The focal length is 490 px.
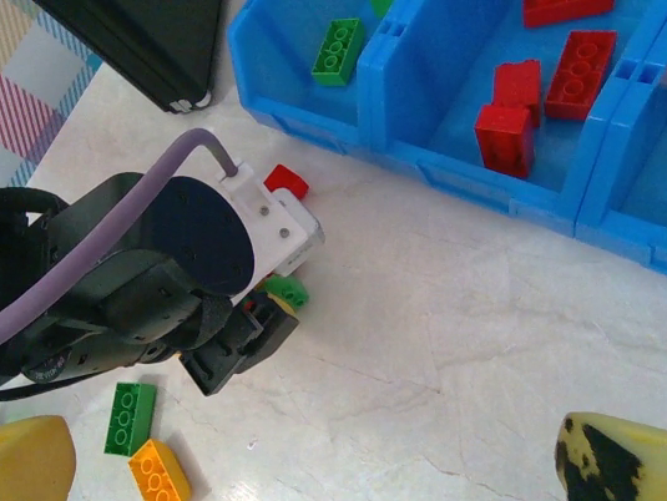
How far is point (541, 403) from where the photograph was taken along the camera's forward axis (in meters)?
0.33

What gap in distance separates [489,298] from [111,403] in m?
0.37

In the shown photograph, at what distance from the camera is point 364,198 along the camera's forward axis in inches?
17.11

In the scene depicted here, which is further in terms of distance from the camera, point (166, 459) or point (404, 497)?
point (166, 459)

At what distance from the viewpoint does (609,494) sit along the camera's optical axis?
8.0cm

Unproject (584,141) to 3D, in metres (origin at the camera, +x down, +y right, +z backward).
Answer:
(-0.059, 0.135, -0.272)

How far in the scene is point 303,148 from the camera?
0.48m

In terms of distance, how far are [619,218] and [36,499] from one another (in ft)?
1.03

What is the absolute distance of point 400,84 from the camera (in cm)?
35.3

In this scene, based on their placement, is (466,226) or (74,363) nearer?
(74,363)

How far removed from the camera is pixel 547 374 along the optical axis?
0.33 m

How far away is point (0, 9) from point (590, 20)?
0.70m

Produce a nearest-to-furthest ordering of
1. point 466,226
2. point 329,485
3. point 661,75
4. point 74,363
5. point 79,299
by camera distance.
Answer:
point 79,299, point 74,363, point 661,75, point 329,485, point 466,226

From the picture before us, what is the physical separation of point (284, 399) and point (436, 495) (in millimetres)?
136

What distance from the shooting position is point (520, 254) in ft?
1.20

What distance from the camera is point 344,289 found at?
1.352 ft

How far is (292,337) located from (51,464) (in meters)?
0.34

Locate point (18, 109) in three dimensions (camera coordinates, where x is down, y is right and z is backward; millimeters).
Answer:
(-206, -458, -684)

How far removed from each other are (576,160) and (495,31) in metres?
0.20

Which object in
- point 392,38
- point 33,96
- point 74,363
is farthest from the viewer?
point 33,96

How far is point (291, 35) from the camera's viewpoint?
0.46 m

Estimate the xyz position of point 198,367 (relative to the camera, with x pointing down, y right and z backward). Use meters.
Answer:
(0.075, -0.086, -0.309)
